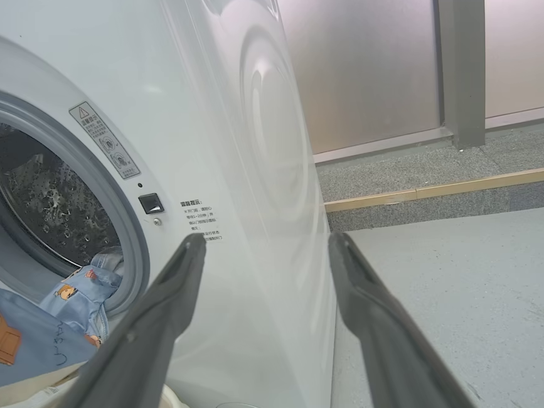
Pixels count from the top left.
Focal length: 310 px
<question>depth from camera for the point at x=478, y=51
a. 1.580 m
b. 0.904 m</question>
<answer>b</answer>
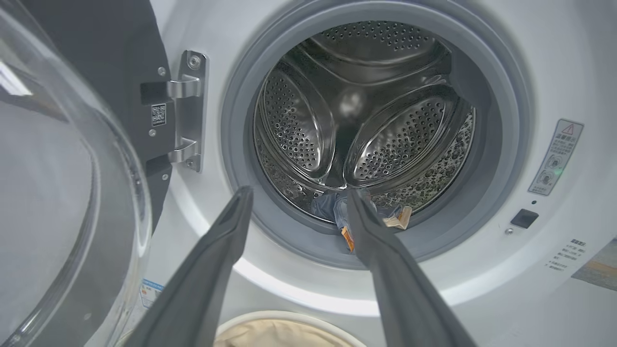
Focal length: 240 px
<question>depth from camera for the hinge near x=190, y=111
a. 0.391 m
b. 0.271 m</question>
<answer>b</answer>
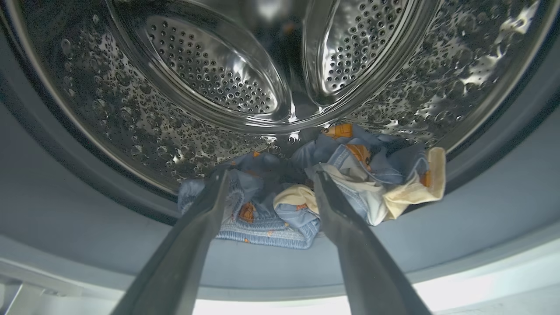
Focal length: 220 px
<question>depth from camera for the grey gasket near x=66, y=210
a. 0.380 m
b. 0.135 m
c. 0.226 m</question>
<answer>b</answer>
